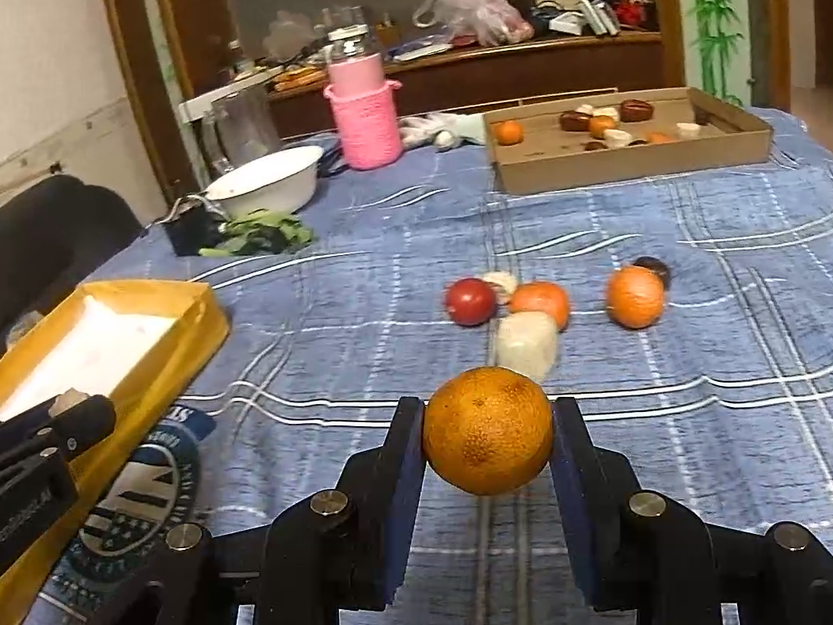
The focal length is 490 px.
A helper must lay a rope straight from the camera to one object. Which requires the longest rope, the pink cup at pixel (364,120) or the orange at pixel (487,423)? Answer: the pink cup
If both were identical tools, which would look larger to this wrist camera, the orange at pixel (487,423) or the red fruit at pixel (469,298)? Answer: the orange
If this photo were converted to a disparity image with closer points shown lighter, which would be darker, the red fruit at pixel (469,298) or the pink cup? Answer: the pink cup
